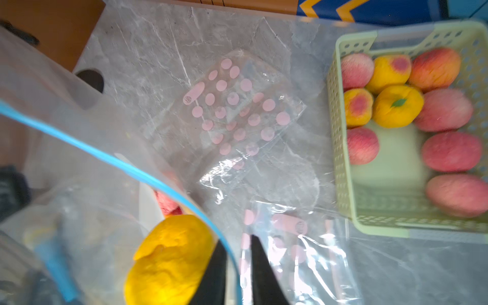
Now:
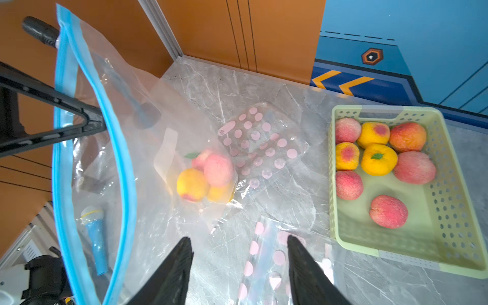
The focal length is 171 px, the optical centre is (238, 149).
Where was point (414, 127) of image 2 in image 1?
[447, 55]
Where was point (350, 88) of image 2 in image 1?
[351, 11]
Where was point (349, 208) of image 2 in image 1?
[359, 173]
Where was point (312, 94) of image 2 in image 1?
[302, 27]
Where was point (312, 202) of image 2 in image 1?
[313, 172]
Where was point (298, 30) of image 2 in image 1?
out of view
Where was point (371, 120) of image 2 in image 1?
[385, 53]
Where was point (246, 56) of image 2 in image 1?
out of view
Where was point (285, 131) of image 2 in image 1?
[271, 88]
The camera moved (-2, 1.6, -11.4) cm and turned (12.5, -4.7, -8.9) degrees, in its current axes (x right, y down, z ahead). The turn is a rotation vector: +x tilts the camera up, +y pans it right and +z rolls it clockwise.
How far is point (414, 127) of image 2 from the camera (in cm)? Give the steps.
Same point in image 1: (447, 55)
Lens distortion: small, but non-square pixels can throw off triangulation
Estimated depth ≈ 37.5 cm
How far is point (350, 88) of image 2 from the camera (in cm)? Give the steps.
Same point in image 1: (351, 11)
Lens distortion: small, but non-square pixels can throw off triangulation
Estimated depth ≈ 52.6 cm
